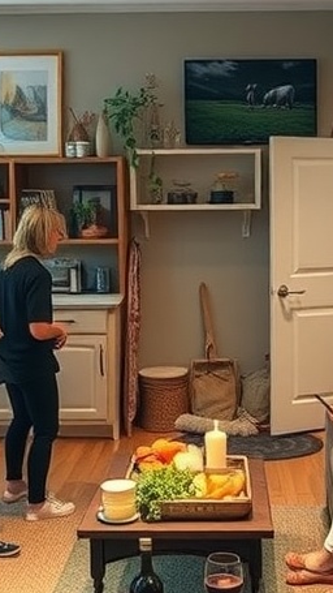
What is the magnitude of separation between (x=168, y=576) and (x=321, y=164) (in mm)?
2811

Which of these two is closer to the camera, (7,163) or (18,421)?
(18,421)

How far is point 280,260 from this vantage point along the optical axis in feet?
18.6

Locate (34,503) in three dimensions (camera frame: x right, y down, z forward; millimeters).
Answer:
(-603, 942, 4431)

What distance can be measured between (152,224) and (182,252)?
0.26 metres

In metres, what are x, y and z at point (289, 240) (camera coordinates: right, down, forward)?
(0.73, -0.33, 5.67)

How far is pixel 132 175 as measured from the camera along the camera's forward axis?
5838 millimetres

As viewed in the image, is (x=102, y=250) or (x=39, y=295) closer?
(x=39, y=295)

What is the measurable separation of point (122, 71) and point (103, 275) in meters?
1.30

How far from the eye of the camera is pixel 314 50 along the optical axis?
235 inches

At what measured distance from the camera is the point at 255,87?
5.97m

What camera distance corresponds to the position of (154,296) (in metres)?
6.22

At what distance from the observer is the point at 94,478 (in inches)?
201

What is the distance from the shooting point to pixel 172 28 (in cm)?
599

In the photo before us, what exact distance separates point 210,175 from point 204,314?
0.89 meters

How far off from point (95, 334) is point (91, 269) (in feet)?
1.82

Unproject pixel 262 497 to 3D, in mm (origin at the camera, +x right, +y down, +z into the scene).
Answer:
(340, 709, 3442)

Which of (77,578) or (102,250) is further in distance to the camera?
(102,250)

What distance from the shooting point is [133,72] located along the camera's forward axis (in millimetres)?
6024

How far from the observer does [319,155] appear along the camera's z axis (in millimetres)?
5680

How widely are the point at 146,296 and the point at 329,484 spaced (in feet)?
8.00
